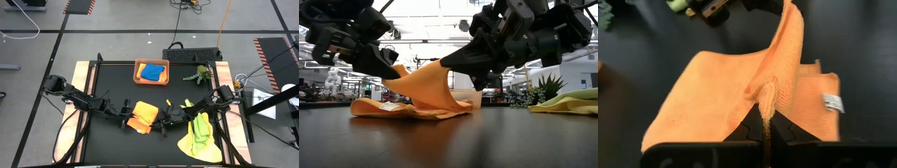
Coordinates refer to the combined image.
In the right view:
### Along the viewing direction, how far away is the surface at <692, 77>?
20.6 centimetres

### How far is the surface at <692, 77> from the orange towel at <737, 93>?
7.1 centimetres

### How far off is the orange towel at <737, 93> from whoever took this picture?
18.1 centimetres

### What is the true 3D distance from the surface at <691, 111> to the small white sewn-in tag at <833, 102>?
16.1 centimetres

